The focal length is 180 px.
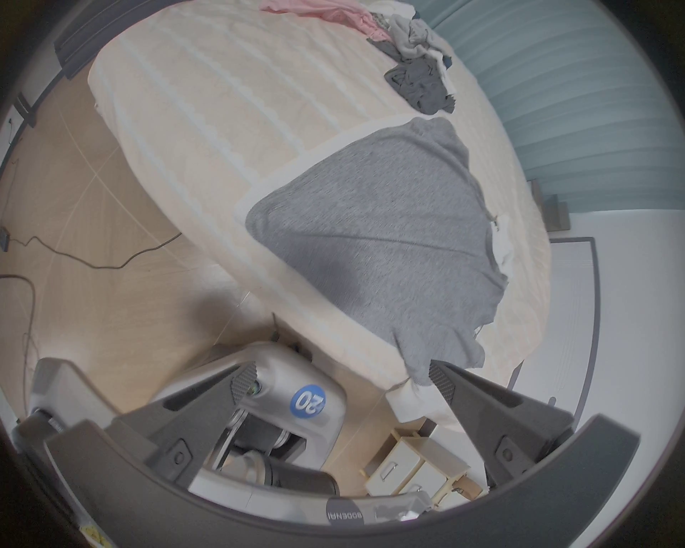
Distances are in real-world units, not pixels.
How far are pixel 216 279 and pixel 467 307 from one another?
731 mm

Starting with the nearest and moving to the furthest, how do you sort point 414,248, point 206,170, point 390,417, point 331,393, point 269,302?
point 206,170
point 269,302
point 414,248
point 331,393
point 390,417

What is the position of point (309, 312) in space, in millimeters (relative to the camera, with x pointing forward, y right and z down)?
(251, -43, 54)

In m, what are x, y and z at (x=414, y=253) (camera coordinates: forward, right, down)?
(0.293, 0.122, -0.033)

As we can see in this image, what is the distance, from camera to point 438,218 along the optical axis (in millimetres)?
314

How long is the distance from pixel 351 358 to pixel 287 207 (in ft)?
0.826

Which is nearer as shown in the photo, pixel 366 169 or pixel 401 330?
pixel 366 169

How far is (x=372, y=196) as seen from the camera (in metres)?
0.256

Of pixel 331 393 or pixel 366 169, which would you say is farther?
pixel 331 393

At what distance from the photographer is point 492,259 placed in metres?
0.410

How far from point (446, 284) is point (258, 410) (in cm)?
50.3

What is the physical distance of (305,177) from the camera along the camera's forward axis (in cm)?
22.0

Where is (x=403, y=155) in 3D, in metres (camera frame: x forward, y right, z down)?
(0.281, 0.109, -0.207)

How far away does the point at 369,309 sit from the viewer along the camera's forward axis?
0.276 metres

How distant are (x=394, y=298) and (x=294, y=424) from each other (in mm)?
414

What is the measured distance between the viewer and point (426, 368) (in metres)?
0.296

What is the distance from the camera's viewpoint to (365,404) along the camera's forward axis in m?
0.790

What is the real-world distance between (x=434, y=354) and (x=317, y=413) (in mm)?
334

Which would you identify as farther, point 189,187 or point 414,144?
point 414,144

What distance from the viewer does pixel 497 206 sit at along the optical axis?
1.604 ft

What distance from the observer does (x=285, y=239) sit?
8.62 inches

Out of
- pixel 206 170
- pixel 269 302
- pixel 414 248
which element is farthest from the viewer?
pixel 414 248

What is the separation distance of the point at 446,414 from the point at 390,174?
661 mm
